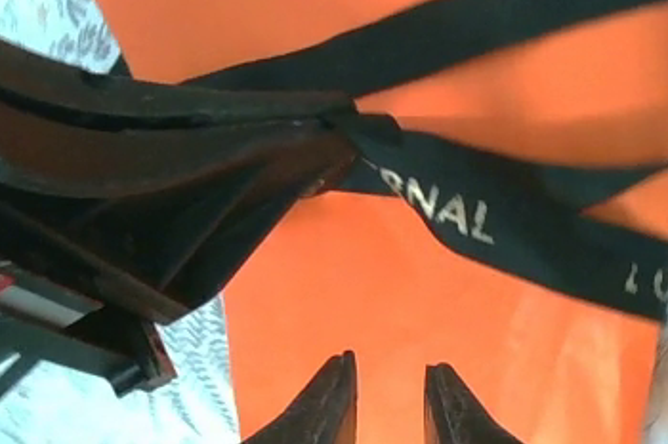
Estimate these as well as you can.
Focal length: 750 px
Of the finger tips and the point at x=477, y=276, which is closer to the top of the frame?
The point at x=477, y=276.
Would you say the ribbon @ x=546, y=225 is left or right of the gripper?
Right.
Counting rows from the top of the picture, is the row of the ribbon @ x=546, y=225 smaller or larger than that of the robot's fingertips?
Smaller.
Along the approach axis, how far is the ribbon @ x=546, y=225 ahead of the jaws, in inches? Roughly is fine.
3 inches.
